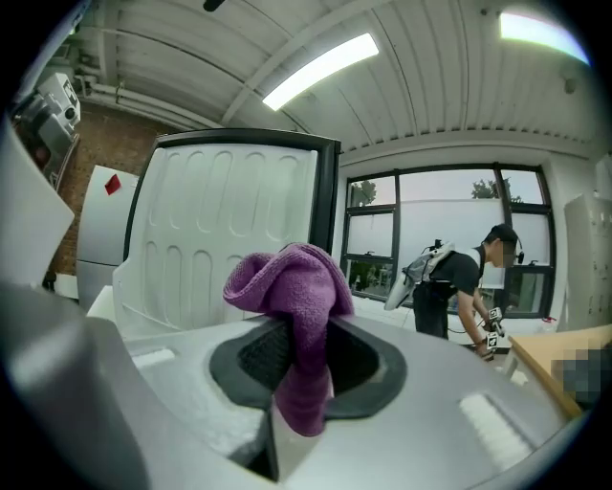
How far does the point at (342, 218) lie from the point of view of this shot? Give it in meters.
2.406
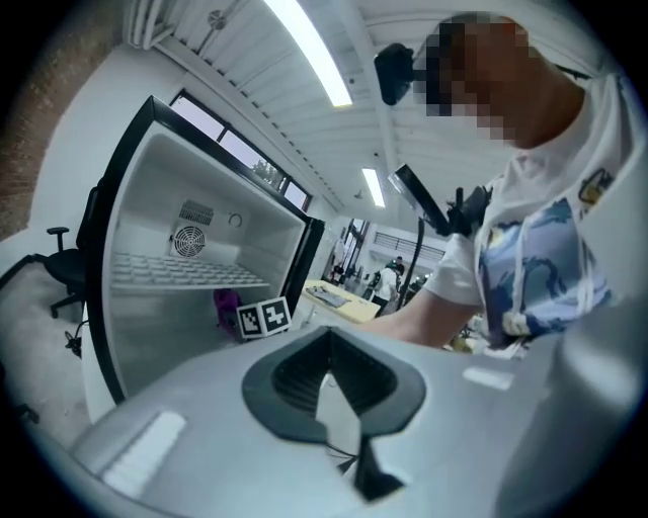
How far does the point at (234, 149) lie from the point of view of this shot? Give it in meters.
1.913
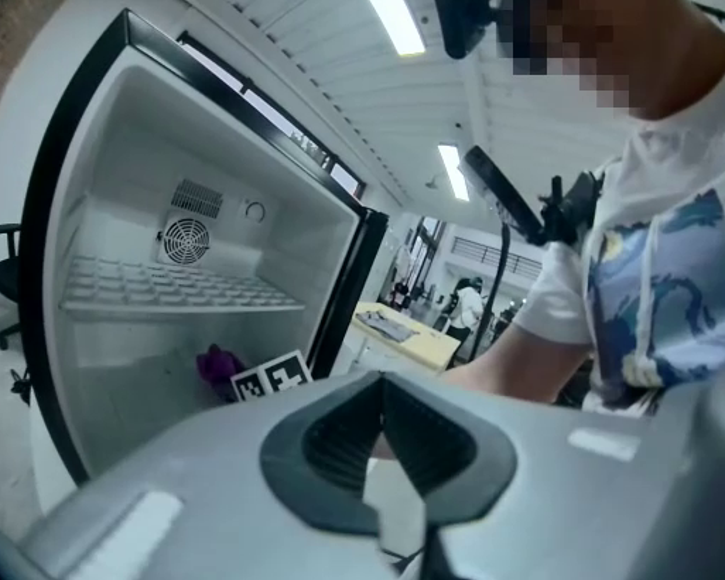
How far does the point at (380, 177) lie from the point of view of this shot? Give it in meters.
3.240
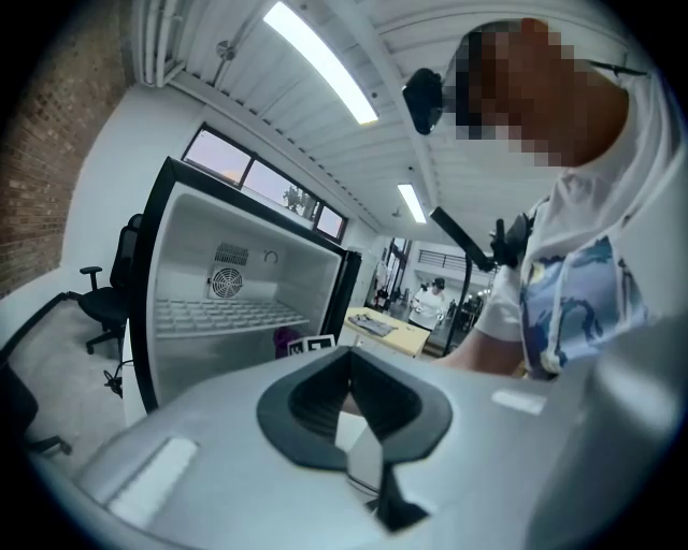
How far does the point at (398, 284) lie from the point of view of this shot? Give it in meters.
4.363
